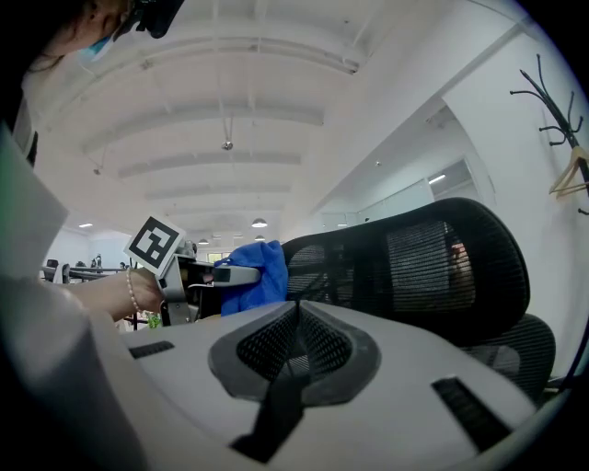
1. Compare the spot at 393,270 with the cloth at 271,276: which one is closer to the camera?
spot at 393,270
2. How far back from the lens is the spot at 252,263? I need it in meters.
0.216
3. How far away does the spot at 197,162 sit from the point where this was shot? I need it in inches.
111.1
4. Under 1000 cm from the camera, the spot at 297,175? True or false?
true
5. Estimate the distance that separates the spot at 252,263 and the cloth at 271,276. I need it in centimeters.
3.7
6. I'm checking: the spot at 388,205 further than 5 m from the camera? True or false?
false
